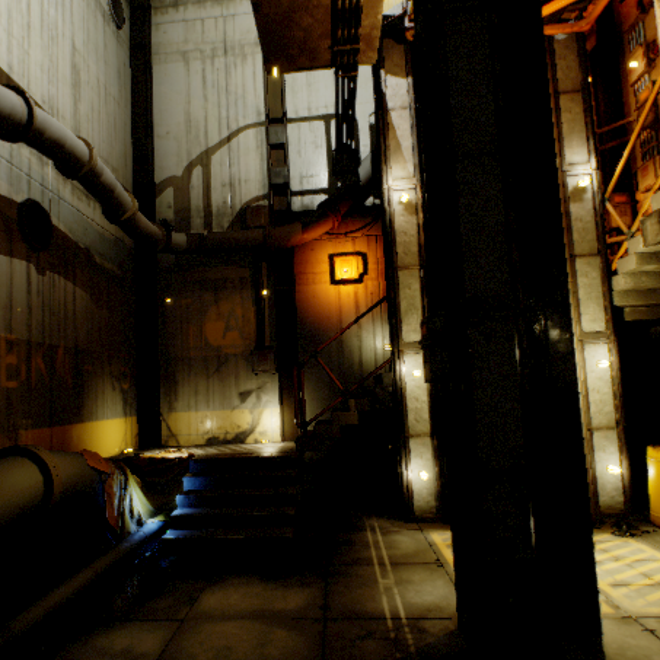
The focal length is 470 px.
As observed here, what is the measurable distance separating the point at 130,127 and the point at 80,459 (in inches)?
347

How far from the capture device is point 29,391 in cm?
685

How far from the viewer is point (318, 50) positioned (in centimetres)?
829

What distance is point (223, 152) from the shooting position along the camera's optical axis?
11716mm

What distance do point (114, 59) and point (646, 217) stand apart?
37.3 ft

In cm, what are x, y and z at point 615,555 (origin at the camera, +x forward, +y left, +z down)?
(632, -373, 299)

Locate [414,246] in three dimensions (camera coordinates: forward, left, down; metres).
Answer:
(8.68, -1.49, -1.48)

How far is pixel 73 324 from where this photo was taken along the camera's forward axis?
27.0ft

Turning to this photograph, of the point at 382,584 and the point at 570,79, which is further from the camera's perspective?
the point at 570,79

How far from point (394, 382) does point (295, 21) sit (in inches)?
245

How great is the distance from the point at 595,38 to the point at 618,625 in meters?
11.9

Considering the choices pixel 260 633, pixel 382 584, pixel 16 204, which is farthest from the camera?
pixel 16 204

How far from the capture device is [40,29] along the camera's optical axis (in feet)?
26.1

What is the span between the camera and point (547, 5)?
312 inches

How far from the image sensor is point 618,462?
8168 millimetres

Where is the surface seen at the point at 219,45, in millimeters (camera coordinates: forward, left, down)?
(12088, 2877, -7212)

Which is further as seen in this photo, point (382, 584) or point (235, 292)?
point (235, 292)

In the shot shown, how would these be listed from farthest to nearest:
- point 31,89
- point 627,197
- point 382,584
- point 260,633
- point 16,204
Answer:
point 627,197
point 31,89
point 16,204
point 382,584
point 260,633

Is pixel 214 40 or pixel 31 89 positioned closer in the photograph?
pixel 31 89

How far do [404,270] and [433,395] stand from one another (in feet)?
7.54

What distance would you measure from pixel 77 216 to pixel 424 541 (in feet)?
27.6

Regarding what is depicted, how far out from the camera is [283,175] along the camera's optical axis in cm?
1137

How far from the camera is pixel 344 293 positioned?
36.8 feet
